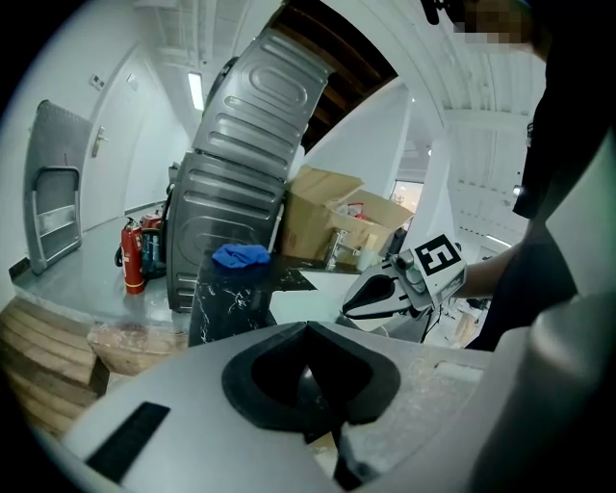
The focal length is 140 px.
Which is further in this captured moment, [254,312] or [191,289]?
[191,289]

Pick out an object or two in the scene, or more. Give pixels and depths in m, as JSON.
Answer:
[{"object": "blue cloth", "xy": [241, 255], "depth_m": 0.354}]

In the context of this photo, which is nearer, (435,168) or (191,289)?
(191,289)

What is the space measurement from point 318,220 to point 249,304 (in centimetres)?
48.6

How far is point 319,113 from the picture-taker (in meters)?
1.39

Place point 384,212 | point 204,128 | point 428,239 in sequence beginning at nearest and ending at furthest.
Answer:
point 428,239, point 204,128, point 384,212

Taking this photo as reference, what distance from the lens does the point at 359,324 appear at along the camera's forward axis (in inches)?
10.67

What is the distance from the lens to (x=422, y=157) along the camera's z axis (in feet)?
8.04

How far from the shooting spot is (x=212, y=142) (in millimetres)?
468

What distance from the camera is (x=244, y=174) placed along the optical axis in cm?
59.1

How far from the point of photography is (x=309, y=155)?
2.02 m

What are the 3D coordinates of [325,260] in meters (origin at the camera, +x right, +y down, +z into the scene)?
(0.083, 0.068, 0.678)

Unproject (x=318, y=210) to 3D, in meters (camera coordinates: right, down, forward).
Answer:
(0.044, -0.158, 0.628)

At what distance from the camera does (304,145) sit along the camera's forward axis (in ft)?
6.15

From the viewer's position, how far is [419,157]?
2.55 m

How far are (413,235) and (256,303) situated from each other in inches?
75.27

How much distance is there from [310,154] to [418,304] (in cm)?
236.6

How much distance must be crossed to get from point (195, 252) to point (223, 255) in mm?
427
